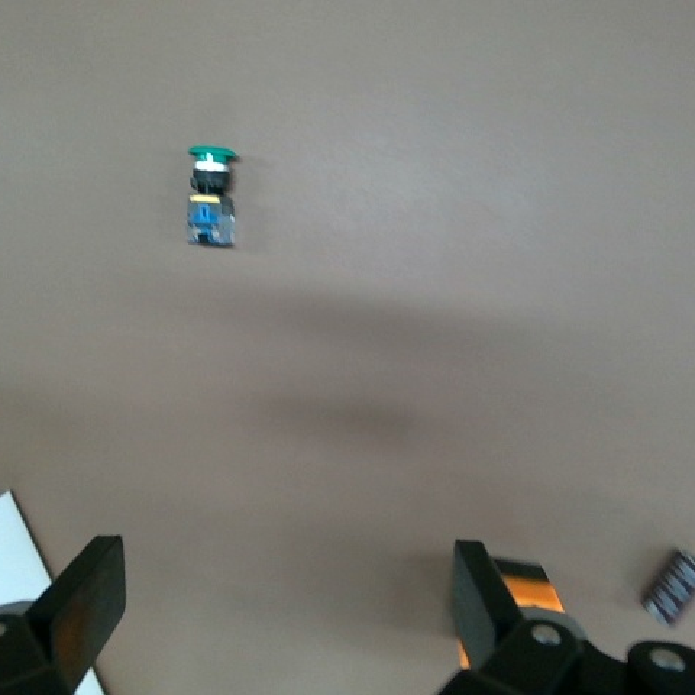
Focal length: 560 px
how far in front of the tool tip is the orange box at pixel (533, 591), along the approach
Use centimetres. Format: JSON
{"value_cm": 29.8}
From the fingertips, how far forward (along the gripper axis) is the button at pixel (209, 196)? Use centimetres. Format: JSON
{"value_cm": 31.2}
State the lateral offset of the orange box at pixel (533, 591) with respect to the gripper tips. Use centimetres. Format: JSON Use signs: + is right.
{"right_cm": 18.9}
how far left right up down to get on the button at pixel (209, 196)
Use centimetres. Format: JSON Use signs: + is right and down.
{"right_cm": -8.5, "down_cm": -15.0}
